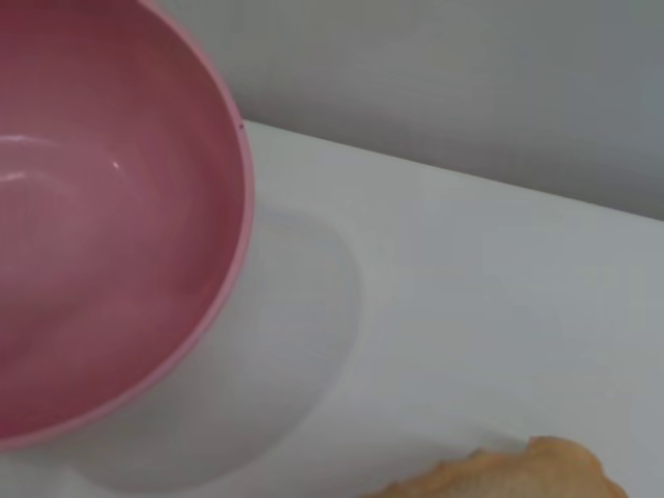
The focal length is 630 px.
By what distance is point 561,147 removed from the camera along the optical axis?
1.179 feet

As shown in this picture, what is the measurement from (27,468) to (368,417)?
14.4cm

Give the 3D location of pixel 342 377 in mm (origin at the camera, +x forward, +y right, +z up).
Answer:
(286, 2, -58)

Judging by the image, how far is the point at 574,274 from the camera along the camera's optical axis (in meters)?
0.320

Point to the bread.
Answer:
(519,475)

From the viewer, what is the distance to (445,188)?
368 mm

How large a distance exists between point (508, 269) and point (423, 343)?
65mm

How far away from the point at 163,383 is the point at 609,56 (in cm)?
26.3

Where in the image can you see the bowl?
(115, 240)

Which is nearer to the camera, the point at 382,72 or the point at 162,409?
the point at 162,409

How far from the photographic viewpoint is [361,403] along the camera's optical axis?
0.277m

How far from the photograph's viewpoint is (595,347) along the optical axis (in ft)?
0.954

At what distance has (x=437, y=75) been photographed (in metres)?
0.356

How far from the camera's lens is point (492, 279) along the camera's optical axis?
1.051 feet

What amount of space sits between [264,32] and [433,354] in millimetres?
221

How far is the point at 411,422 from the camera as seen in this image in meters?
0.270

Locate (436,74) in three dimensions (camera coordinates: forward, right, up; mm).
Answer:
(356, 55, 99)

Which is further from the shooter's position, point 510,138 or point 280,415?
point 510,138
